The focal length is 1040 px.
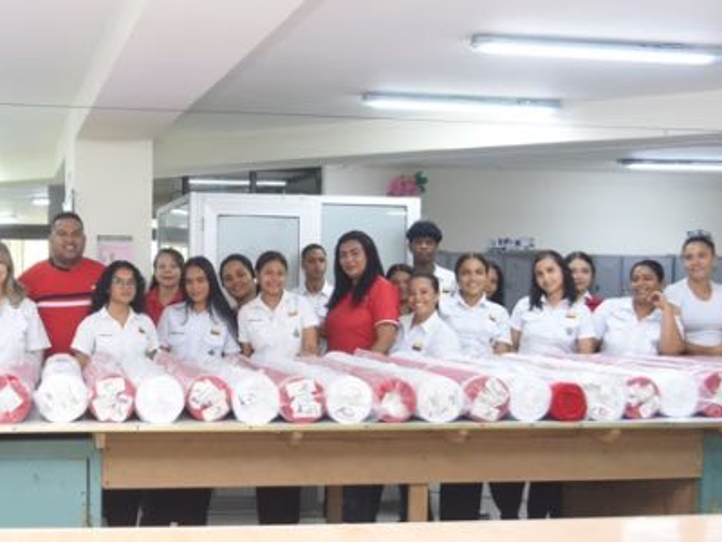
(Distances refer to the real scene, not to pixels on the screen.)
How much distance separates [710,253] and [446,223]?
17.8 feet

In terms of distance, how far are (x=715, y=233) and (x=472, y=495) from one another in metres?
7.56

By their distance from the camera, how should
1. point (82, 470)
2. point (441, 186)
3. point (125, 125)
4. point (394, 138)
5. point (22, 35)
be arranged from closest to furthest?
point (82, 470) < point (22, 35) < point (125, 125) < point (394, 138) < point (441, 186)

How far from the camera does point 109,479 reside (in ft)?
9.72

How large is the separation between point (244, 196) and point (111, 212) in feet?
3.41

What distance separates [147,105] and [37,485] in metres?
2.71

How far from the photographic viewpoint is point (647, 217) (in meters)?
10.6

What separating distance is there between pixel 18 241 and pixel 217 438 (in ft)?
26.5

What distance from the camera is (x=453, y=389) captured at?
311 centimetres

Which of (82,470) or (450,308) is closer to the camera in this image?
(82,470)

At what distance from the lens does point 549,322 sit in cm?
471

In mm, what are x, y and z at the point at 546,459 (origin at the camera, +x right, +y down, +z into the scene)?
(567, 585, 3319)

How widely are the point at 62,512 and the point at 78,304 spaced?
1523mm

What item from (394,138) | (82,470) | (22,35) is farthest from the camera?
(394,138)

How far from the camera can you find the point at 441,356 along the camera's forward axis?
4.12 m

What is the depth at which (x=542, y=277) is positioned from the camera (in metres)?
4.74

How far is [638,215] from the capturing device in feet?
34.5

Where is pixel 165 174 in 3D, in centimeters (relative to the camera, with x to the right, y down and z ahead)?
(-155, -77, 811)

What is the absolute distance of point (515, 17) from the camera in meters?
4.72

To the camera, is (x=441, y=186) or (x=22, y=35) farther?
(x=441, y=186)

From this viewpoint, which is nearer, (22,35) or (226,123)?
(22,35)

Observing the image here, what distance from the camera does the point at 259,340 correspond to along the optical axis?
4.37m

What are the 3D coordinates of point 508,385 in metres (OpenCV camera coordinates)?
(0.43, 0.34, 3.18)
